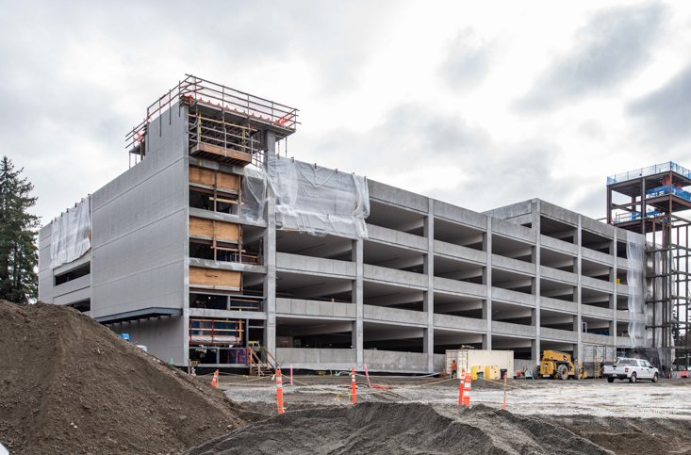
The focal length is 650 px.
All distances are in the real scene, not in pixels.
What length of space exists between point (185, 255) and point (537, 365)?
2870 centimetres

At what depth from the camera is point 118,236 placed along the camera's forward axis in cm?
4286

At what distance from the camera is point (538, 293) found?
5403 cm

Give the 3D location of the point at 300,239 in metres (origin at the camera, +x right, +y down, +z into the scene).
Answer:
(-2.95, 0.80, 42.46)

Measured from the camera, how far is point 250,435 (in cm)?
947

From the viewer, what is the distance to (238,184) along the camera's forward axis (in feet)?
123

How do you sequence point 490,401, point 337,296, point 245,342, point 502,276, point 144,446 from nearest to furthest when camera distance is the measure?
point 144,446 < point 490,401 < point 245,342 < point 337,296 < point 502,276

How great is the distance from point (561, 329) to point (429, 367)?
22272 mm

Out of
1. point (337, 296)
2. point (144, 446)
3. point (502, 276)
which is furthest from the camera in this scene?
point (502, 276)

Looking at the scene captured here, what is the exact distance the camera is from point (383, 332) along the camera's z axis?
155ft

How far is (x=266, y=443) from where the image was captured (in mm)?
9330

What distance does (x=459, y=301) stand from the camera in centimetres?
5197

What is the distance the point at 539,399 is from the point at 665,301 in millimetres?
50645

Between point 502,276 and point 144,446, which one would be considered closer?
point 144,446

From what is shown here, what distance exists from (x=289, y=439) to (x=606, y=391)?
2455cm

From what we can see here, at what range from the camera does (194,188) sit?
120 feet

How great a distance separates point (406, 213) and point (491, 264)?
9.19 m

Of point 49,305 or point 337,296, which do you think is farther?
point 337,296

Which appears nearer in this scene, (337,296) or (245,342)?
(245,342)

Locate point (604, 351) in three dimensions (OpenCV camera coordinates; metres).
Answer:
(23.22, 11.15, 57.16)

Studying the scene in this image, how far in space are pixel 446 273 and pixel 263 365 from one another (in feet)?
73.5

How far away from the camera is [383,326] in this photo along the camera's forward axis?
148 feet

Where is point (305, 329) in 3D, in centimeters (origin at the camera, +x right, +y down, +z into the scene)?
(-272, 704, 4488)
